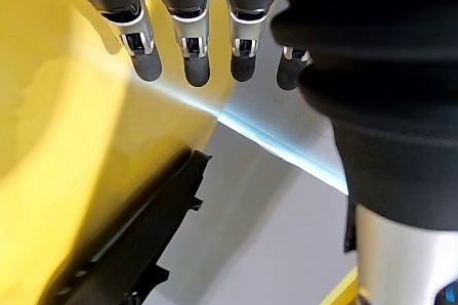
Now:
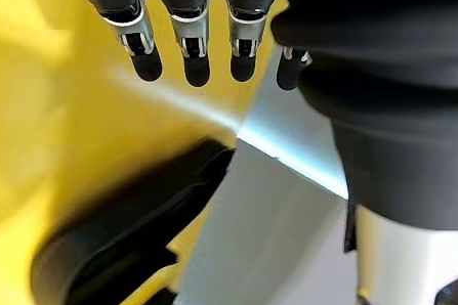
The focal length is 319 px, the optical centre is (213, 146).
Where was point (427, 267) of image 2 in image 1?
on the gripper
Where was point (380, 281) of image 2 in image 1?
on the gripper
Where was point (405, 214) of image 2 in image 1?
on the gripper
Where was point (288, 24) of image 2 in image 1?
on the gripper
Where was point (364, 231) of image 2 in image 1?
on the gripper
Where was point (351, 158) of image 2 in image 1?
on the gripper
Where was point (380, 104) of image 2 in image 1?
on the gripper
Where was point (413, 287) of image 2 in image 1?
on the gripper
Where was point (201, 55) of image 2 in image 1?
on the gripper
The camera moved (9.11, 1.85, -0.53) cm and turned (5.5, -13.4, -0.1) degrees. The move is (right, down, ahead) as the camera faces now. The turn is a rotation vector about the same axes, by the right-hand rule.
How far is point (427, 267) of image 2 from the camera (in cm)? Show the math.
Same point in image 1: it moves with the camera, so can't triangulate
Depth: about 6.6 cm
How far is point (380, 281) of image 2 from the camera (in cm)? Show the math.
Same point in image 1: it moves with the camera, so can't triangulate
Depth: about 7.4 cm
